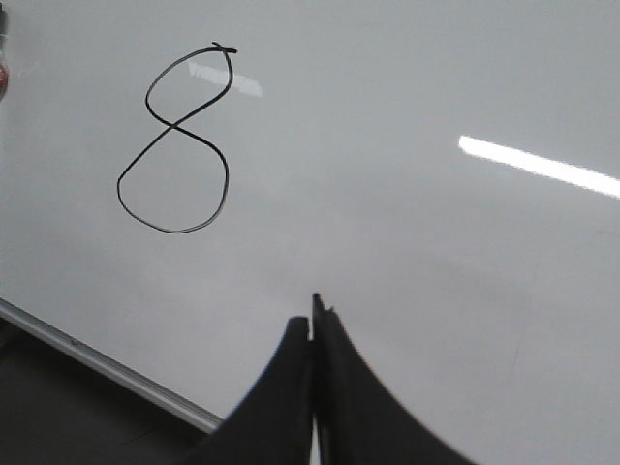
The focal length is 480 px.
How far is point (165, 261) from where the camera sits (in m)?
0.417

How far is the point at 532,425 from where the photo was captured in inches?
12.55

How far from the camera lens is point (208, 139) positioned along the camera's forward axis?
15.47 inches

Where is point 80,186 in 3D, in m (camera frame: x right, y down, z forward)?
(-0.209, -0.032, 0.444)

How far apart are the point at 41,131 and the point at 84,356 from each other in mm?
218

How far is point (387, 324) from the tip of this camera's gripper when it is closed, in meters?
0.244

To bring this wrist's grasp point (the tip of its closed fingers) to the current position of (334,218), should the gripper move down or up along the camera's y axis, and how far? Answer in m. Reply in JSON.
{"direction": "up", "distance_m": 0.034}

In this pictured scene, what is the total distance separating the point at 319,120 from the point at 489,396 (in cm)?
22.9

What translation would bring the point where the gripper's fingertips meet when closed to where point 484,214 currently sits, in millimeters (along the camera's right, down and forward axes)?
(117, -37, 206)

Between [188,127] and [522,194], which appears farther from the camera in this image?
[188,127]

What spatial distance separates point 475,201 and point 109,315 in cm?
33.7

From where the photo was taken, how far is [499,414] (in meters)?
0.326

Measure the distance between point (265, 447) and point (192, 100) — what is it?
0.367m

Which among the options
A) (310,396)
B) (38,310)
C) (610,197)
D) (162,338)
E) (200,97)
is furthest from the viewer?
(38,310)

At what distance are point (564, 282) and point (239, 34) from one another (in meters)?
0.294

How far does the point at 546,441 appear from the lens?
0.316m

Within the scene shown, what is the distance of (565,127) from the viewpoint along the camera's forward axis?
0.303 m

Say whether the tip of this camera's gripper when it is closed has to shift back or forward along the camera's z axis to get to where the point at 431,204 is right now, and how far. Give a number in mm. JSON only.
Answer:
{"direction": "forward", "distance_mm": 218}

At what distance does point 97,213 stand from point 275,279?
186mm

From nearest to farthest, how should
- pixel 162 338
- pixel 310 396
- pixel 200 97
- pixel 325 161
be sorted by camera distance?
1. pixel 310 396
2. pixel 325 161
3. pixel 200 97
4. pixel 162 338

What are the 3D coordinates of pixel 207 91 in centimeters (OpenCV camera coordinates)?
(-8.1, -10.6, 39.0)

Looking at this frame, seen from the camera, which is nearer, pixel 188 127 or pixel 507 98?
pixel 507 98

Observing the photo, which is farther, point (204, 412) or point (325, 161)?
point (204, 412)

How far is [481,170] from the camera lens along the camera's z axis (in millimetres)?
321

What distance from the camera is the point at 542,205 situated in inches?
12.21

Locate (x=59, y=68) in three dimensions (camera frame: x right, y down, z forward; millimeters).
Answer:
(-226, -140, 441)

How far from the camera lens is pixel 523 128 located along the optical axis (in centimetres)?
31.1
